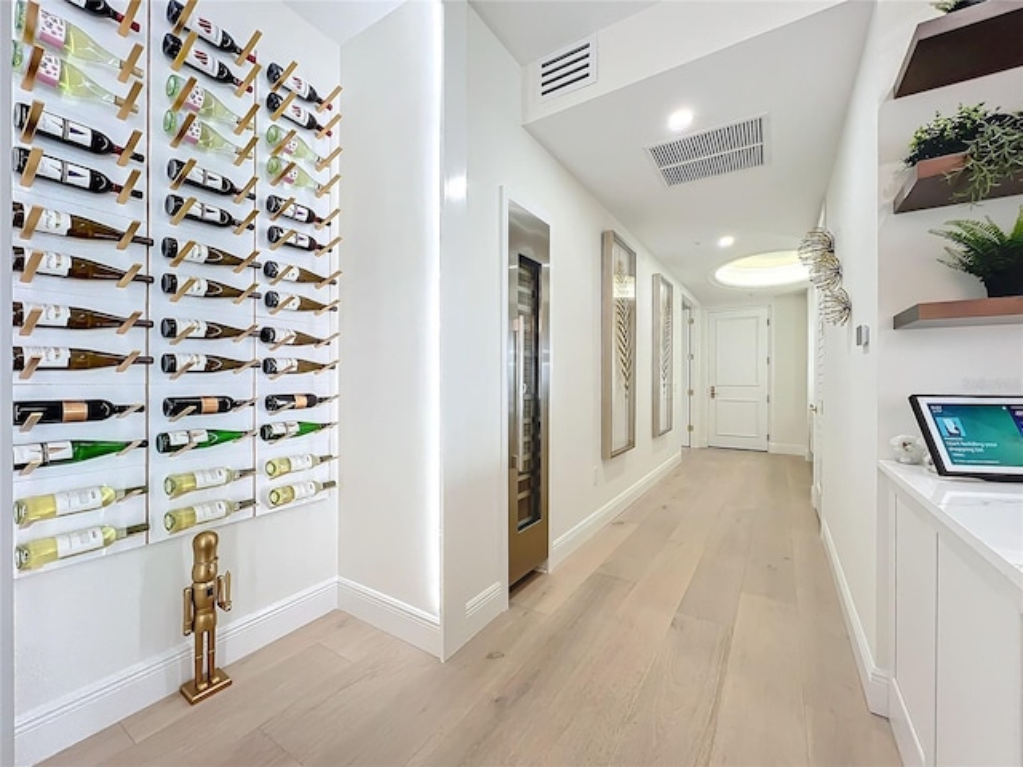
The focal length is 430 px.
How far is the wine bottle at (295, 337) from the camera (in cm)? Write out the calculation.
Edge pixels: (258, 334), (330, 342)
Actual size ~ 32.0 cm
Size in the image = sqrt((330 - 258)**2 + (342 - 334)**2) = 72 px
Distance from the camera = focal length * actual size / size in the image = 430 * 32.0 / 72 = 191.1 cm
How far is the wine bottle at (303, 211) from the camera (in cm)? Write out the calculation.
Edge pixels: (265, 202), (330, 221)
Actual size ~ 30.6 cm
Size in the image = sqrt((330 - 265)**2 + (221 - 202)**2) = 68 px
Distance from the camera = focal length * actual size / size in the image = 430 * 30.6 / 68 = 193.5 cm
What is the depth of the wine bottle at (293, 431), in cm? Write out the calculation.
Edge pixels: (259, 433), (336, 424)
Actual size ~ 34.7 cm
Size in the image = sqrt((336 - 259)**2 + (433 - 424)**2) = 78 px
Distance from the camera = focal length * actual size / size in the image = 430 * 34.7 / 78 = 191.3 cm
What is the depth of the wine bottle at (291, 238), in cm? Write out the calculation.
Edge pixels: (266, 234), (323, 246)
Actual size ~ 26.7 cm
Size in the image = sqrt((323 - 266)**2 + (246 - 234)**2) = 58 px
Distance from the camera = focal length * actual size / size in the image = 430 * 26.7 / 58 = 197.9 cm
